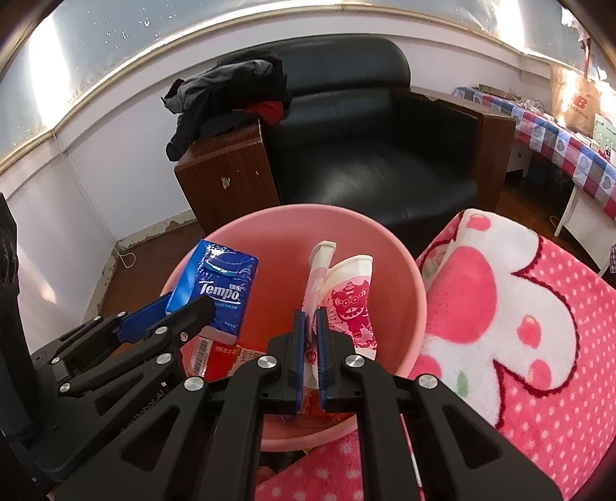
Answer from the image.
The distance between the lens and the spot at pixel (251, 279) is 180 millimeters.
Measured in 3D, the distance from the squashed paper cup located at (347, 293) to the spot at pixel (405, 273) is 62 millimeters.
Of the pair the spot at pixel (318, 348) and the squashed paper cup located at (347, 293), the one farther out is the squashed paper cup located at (347, 293).
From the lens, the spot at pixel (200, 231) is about 1197 millimeters away.
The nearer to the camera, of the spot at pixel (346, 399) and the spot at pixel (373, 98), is the spot at pixel (346, 399).
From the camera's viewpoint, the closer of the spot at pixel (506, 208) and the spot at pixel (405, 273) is the spot at pixel (405, 273).
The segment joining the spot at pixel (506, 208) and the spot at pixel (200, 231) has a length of 1675 millimeters.
